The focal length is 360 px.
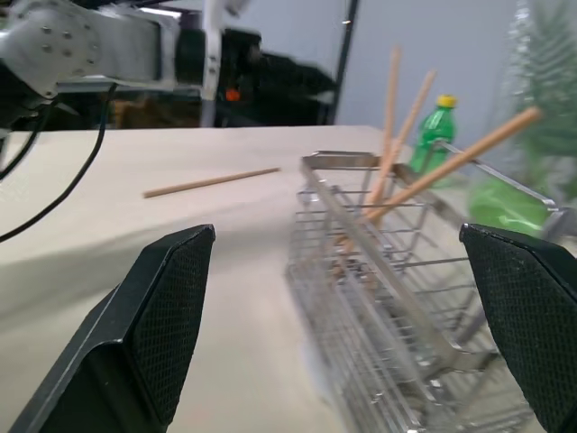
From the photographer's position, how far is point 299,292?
34.0 cm

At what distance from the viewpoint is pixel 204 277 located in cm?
9.2

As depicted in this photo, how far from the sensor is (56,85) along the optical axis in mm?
261

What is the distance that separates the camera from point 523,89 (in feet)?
1.181

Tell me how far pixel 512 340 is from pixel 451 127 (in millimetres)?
585

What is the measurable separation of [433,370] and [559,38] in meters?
0.374

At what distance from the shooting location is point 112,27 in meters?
0.264

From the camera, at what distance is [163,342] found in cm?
6.7

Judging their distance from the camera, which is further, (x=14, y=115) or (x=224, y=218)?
(x=224, y=218)

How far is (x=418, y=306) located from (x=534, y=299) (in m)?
0.099

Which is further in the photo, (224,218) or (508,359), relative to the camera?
(224,218)

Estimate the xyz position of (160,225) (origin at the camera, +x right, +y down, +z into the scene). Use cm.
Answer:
(-15.0, 1.2, 42.4)

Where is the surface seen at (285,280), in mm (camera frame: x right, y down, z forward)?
(0, 68, 372)

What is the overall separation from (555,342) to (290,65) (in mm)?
306

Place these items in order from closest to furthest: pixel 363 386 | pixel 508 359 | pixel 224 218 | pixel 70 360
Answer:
pixel 70 360 → pixel 508 359 → pixel 363 386 → pixel 224 218

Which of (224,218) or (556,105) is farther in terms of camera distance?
(224,218)

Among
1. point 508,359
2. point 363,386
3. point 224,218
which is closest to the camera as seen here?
point 508,359

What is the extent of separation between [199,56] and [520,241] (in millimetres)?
278

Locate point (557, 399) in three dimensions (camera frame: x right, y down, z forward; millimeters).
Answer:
(51, 34, 66)

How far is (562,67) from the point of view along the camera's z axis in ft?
1.080

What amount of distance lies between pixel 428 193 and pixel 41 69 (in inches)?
11.92

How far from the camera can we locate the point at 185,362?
0.253 feet

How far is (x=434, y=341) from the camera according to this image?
15.7 centimetres
